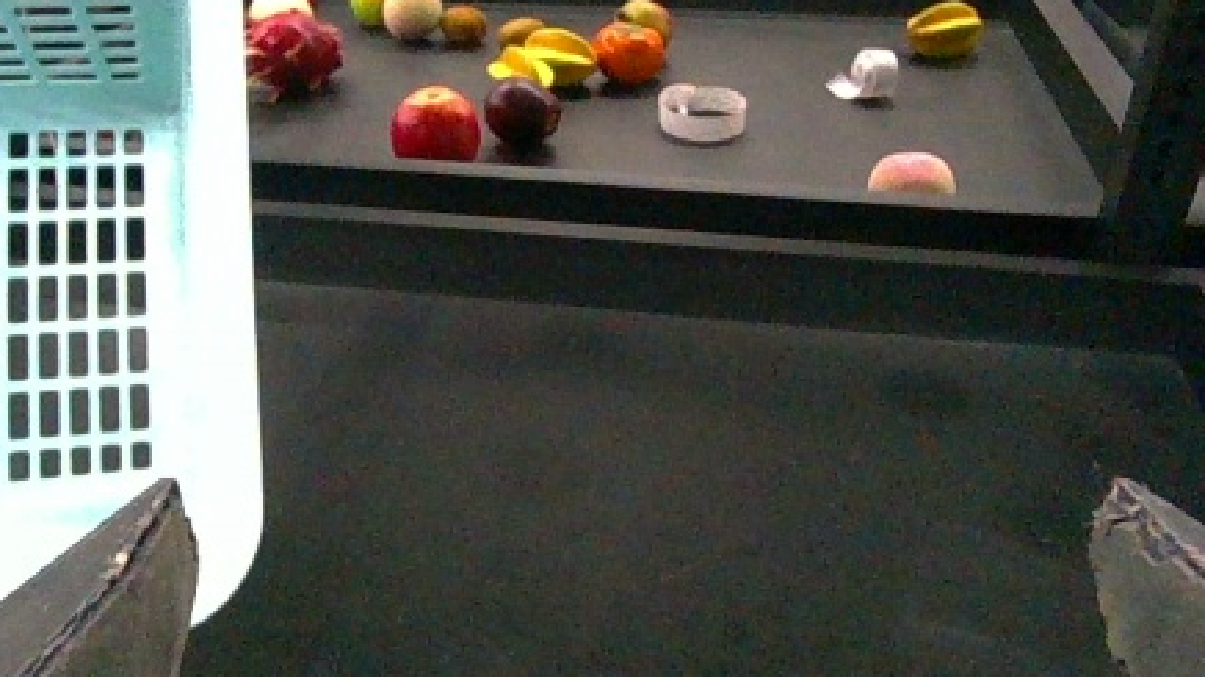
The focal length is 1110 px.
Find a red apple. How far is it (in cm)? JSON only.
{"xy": [438, 120], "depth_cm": 110.9}
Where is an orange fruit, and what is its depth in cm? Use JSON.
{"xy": [628, 51], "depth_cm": 130.4}
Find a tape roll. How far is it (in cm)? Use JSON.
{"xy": [697, 114], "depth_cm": 120.5}
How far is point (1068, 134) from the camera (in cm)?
118.2
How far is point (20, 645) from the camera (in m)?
0.076
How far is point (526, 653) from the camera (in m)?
0.626
